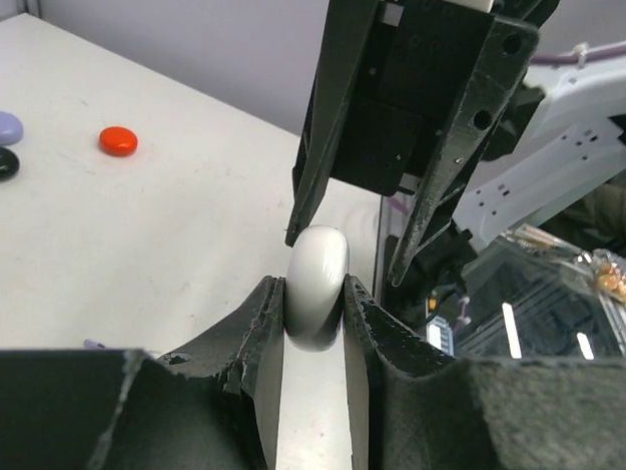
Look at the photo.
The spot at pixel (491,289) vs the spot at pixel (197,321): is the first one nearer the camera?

no

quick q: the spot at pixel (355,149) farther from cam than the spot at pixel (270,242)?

no

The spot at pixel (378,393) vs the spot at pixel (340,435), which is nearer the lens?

spot at pixel (378,393)

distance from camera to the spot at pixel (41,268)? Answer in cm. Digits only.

40.6

